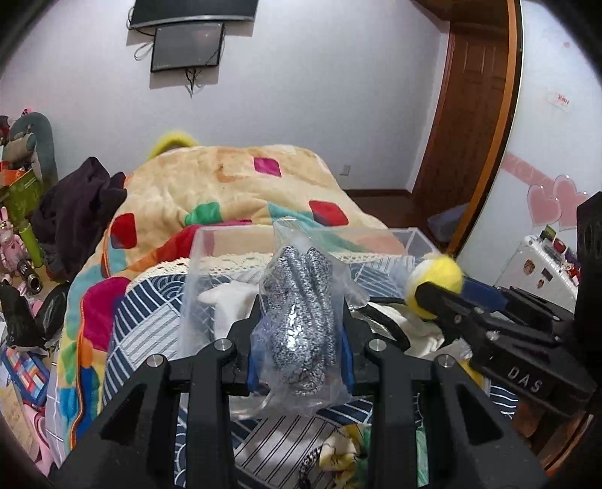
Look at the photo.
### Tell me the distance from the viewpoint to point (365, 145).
Approximately 1716 mm.

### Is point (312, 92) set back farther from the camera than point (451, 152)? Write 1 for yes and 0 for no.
0

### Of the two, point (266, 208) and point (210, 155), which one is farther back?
Point (210, 155).

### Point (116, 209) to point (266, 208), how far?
Approximately 406 mm.

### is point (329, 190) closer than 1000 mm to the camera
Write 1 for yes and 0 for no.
1

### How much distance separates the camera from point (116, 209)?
Approximately 452 mm.

